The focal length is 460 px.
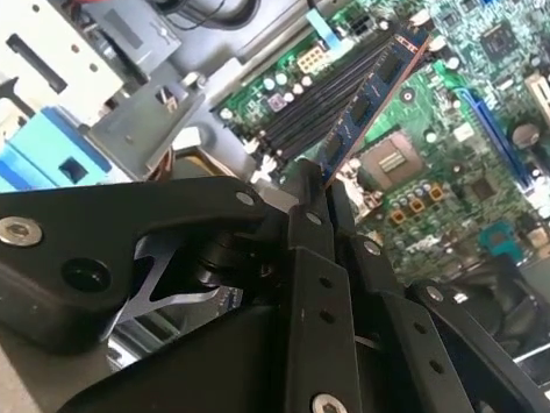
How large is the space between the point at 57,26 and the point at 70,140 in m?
0.048

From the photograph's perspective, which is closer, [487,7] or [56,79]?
[56,79]

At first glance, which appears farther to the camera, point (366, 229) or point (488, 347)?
point (366, 229)

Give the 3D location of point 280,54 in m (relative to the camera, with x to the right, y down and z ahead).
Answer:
(0.005, -0.112, 0.338)

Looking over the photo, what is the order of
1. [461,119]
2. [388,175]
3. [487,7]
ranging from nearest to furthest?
[487,7]
[461,119]
[388,175]

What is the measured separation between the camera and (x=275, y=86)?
34.2 centimetres

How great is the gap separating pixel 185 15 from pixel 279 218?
0.257 metres

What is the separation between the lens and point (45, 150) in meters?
0.213

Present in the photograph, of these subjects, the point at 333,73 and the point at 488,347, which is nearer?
the point at 488,347

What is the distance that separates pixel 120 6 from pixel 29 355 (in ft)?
0.877

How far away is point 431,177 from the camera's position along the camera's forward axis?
14.58 inches

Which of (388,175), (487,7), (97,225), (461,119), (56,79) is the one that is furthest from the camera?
(388,175)

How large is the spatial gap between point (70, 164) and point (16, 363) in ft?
0.563

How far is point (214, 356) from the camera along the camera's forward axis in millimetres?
73

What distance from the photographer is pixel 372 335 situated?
0.305ft

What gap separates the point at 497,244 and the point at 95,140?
0.318m

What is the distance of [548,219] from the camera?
379 millimetres

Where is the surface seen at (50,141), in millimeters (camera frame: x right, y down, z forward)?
(-101, -29, 210)

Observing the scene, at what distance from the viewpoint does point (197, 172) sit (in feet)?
1.298

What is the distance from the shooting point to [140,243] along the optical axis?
0.279 feet

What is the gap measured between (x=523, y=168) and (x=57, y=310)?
1.221 ft

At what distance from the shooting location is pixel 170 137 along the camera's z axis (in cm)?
27.2

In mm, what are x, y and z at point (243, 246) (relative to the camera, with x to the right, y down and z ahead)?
(-7, 9, 107)
